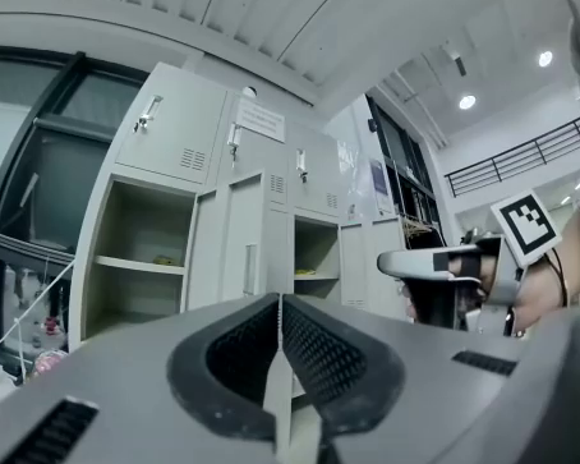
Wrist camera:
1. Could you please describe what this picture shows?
A wrist or hand-held gripper camera looks up at a row of pale metal lockers, some with their doors open, in a room with a high white ceiling, while an arm and a device with a black-and-white square marker appear on the right.
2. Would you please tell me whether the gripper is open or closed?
The gripper appears closed, with its two fingers meeting in the middle.
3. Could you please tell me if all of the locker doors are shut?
No, some of the locker doors are open.
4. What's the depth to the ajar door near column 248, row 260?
About 359mm.
